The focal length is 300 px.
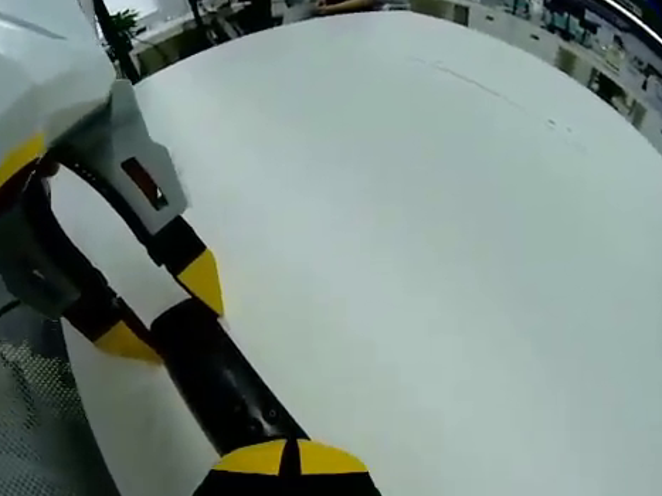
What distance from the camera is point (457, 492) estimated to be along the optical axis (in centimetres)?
10.4

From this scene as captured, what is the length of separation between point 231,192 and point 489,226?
0.657ft

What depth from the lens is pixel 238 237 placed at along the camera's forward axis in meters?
0.201

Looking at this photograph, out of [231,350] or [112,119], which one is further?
[231,350]

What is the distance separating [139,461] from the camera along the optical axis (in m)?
0.111

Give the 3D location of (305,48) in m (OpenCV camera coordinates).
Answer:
(-0.030, -0.373, 0.465)

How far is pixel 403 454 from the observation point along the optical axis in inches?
4.69

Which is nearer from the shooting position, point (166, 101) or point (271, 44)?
point (166, 101)

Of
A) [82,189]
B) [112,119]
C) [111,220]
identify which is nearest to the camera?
[112,119]

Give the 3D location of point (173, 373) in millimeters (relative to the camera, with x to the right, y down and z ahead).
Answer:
(-85, 67, 137)

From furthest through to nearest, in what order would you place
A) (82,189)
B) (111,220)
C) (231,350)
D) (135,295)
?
(82,189) > (111,220) > (135,295) > (231,350)

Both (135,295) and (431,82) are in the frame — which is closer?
(135,295)

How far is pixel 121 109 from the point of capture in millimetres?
84

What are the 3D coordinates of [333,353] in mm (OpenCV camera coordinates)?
(2, 56, 152)

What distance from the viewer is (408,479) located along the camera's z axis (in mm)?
111

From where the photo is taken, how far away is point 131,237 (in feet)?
0.687

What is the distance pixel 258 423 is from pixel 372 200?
0.164 m

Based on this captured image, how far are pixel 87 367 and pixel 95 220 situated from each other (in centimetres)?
15.6

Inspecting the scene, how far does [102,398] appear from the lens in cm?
13.1

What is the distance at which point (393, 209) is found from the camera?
21.1 centimetres

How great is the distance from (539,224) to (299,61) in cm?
40.8

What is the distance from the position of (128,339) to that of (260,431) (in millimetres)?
83

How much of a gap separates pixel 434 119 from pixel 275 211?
20.5 centimetres
